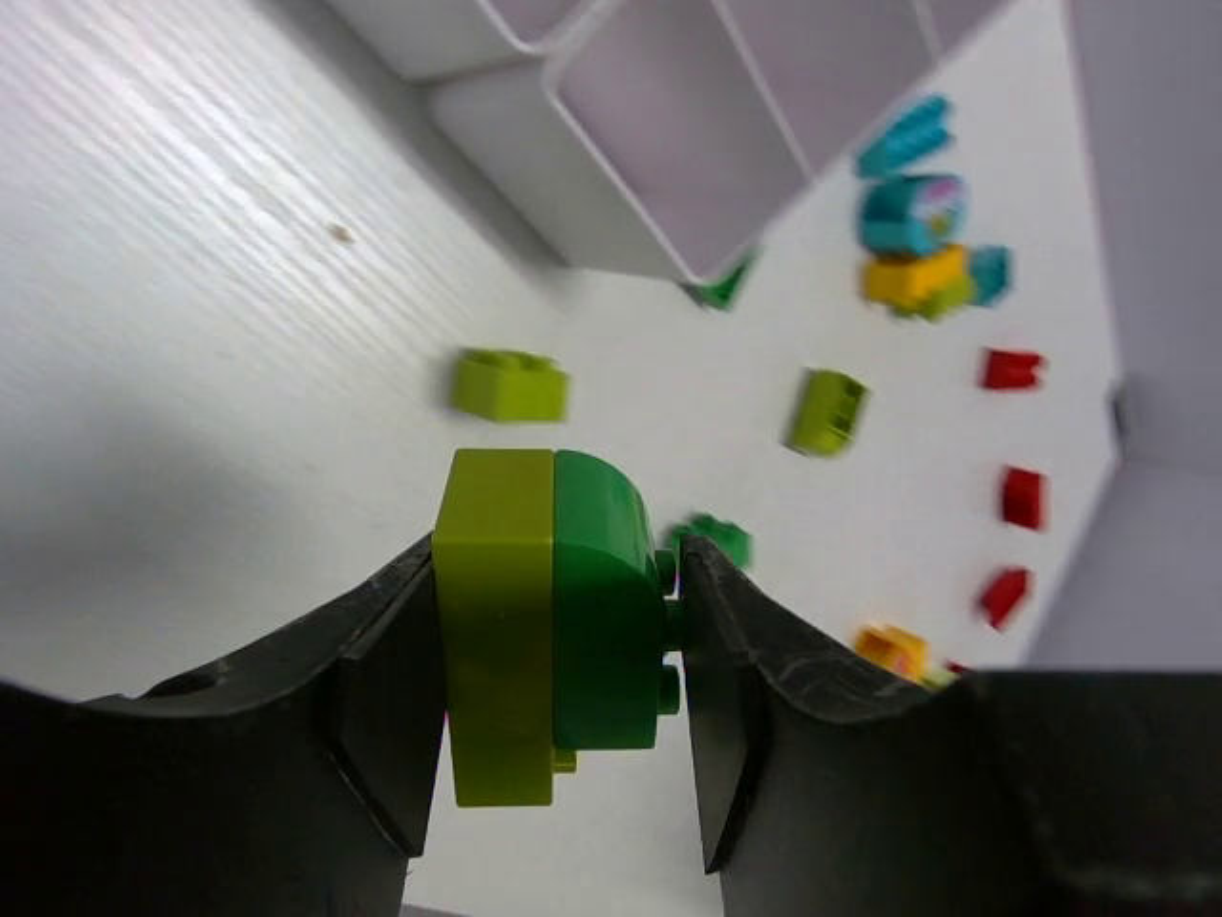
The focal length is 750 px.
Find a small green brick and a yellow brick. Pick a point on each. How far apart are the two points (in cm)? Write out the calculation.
Small green brick: pixel (503, 386), depth ≈ 26.5 cm
Yellow brick: pixel (499, 505), depth ≈ 12.7 cm
Difference across the image ≈ 3.8 cm
Depth difference = 26.5 - 12.7 = 13.8 cm
Total distance = √(difference across the image² + depth difference²) = √(3.8² + 13.8²) = 14.3 cm
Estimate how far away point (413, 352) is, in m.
0.273
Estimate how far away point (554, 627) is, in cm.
12.7
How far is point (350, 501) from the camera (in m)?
0.271
